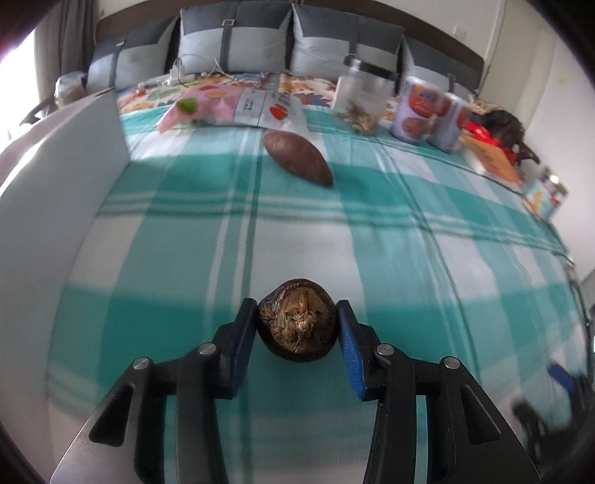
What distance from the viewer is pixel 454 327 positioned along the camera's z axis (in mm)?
144

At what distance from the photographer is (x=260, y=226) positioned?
180 mm

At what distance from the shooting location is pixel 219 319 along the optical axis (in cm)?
13.1

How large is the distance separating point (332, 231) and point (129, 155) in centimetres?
25.7

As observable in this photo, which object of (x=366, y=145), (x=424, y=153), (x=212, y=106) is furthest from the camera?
(x=424, y=153)

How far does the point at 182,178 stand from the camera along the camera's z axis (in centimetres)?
20.5

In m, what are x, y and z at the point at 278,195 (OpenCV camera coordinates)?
(-0.015, -0.046, 0.205)

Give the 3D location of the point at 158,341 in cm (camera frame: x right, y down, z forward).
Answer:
(-8.4, 5.8, 11.5)

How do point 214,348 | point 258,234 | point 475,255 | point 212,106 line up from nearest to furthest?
point 214,348, point 258,234, point 475,255, point 212,106

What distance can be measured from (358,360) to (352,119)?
1.202 ft

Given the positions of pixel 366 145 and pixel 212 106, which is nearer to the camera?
pixel 212 106

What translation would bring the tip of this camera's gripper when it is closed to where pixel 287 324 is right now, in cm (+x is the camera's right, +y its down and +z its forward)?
(-0.3, -0.2, -3.8)

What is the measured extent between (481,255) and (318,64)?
1069 mm

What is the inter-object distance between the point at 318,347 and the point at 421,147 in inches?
15.75

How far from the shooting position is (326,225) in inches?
7.45

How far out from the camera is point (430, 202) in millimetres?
239

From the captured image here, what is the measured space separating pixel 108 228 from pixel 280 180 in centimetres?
17.4

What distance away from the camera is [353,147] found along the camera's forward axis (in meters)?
0.287

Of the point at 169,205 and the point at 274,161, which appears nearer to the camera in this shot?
the point at 169,205

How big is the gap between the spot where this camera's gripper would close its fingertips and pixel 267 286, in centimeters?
2.7

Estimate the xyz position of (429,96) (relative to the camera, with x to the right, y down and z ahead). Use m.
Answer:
(0.218, -0.243, 0.265)

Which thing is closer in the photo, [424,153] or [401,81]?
[424,153]

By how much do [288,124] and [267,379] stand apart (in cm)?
28.2

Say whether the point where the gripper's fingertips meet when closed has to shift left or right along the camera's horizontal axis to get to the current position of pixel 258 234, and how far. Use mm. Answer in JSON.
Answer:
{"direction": "left", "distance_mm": 27}

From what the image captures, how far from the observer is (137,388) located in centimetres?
4.7

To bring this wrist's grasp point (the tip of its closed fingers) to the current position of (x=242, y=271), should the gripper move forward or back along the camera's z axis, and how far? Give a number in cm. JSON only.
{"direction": "forward", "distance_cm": 2.3}

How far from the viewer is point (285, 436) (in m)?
0.094
